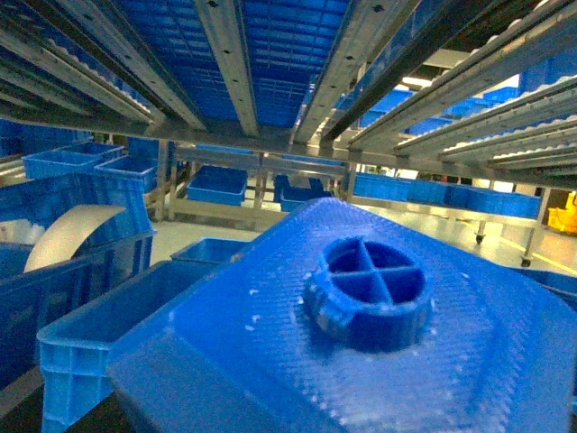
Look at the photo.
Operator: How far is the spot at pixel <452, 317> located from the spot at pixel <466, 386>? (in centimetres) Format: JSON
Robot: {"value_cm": 1.6}
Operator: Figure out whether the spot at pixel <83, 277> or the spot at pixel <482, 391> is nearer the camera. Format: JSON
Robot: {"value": "spot at pixel <482, 391>"}
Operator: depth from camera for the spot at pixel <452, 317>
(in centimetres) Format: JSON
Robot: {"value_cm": 7.7}
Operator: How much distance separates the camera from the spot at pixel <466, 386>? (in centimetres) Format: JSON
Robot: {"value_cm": 6.4}
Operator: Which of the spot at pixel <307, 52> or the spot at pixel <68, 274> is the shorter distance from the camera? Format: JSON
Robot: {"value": "spot at pixel <307, 52>"}
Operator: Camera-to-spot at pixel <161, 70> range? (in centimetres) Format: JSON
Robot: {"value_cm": 60.5}
